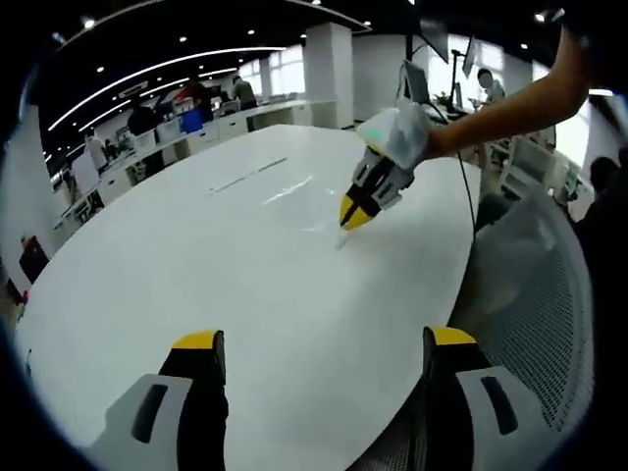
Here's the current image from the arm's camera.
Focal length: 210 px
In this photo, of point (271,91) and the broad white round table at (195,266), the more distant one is point (271,91).
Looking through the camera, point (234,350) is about 0.20 m away.
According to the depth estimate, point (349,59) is 3.36 m from the camera.
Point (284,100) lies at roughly 3.94 m from the camera.
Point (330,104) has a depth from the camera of 3.71 m.
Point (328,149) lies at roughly 0.72 m from the camera.
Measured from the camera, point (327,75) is 3.48 m away.
